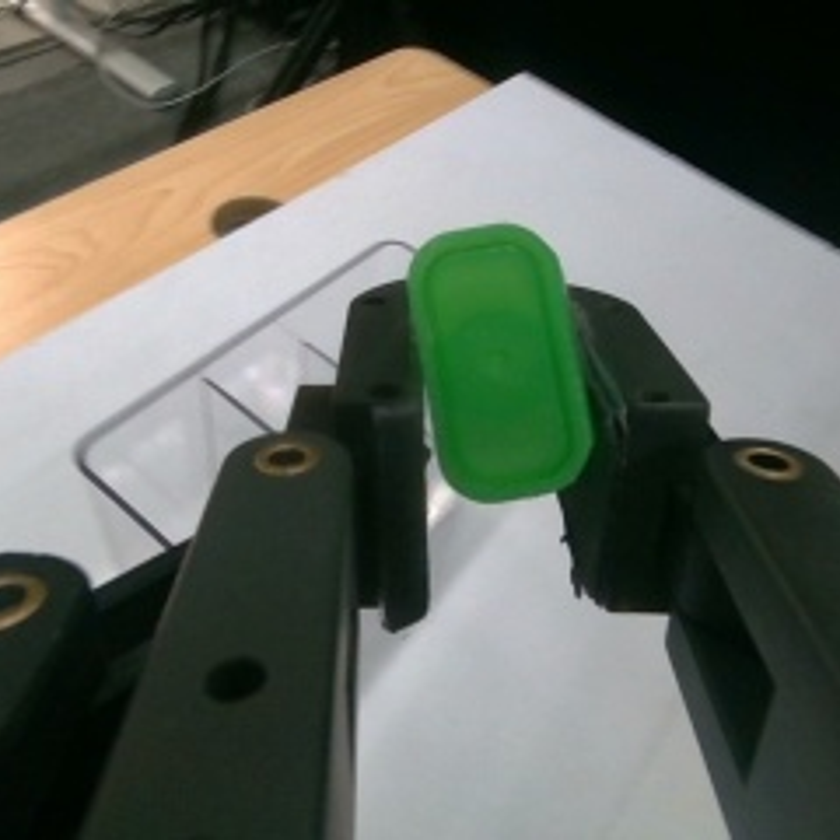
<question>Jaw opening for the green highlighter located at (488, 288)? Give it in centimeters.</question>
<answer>roughly 1.8 cm</answer>
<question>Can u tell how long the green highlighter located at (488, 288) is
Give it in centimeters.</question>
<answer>Roughly 3.3 cm.</answer>
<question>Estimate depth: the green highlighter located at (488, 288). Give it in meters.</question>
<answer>0.091 m.</answer>
